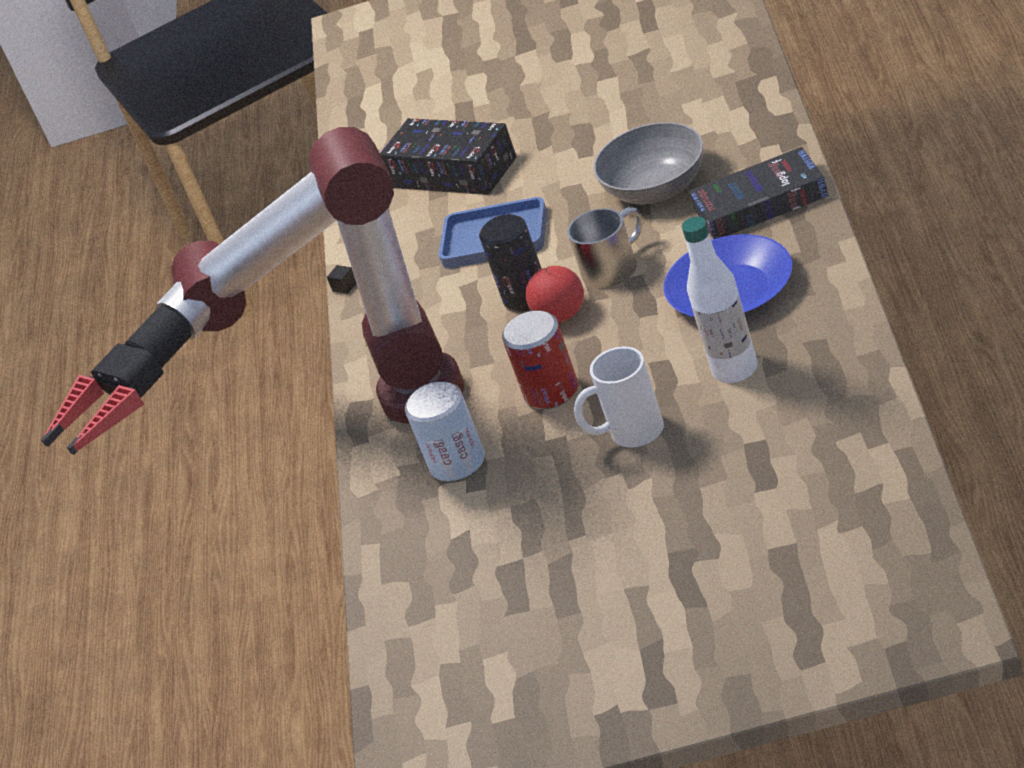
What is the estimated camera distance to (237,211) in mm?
4864

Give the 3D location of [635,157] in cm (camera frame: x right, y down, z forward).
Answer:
(17.8, -32.6, 322.8)

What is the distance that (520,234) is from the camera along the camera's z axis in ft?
9.805

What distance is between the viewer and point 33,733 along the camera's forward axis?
149.20 inches

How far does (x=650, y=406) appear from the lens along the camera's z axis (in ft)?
9.048

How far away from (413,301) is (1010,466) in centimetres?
122.2

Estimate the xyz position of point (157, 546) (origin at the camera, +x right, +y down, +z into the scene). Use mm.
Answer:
(-645, 295, 4074)

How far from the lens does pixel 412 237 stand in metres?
3.269

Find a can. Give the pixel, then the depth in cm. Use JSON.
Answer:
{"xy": [540, 359], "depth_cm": 282.9}

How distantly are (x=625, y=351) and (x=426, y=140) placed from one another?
0.711 meters

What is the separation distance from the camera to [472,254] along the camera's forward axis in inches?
124.56

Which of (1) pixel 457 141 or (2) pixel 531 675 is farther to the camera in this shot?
(1) pixel 457 141

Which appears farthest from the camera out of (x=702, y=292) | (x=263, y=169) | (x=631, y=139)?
(x=263, y=169)

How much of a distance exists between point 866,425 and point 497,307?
2.005 feet

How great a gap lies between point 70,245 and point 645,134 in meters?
2.085

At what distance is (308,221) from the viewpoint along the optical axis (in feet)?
9.173

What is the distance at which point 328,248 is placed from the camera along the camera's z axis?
3309 mm

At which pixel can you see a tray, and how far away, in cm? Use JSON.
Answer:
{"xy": [468, 225], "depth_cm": 324.7}

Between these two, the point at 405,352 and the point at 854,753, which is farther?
the point at 854,753
